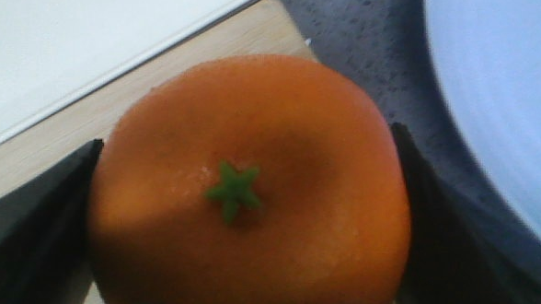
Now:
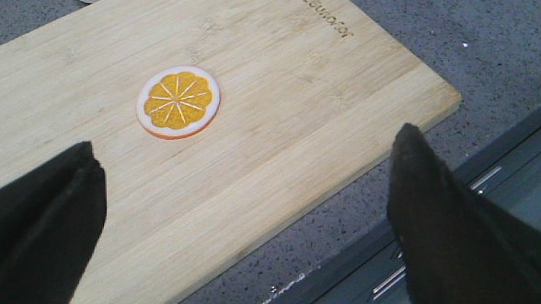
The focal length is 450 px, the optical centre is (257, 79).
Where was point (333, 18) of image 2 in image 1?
out of view
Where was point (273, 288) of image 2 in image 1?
out of view
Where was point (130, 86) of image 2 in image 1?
out of view
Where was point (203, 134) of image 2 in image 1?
out of view
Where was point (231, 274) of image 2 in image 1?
out of view
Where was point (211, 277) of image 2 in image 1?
out of view
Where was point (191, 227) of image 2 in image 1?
out of view
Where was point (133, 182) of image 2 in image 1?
out of view
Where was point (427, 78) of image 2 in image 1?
out of view
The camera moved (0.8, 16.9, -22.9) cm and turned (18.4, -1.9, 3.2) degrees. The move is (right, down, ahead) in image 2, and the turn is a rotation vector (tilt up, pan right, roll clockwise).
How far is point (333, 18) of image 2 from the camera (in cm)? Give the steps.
Match in image 1: out of view, so can't triangulate
Depth by eye ≈ 34.6 cm
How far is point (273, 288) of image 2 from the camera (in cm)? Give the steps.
Match in image 1: out of view, so can't triangulate
Depth by eye ≈ 25.0 cm
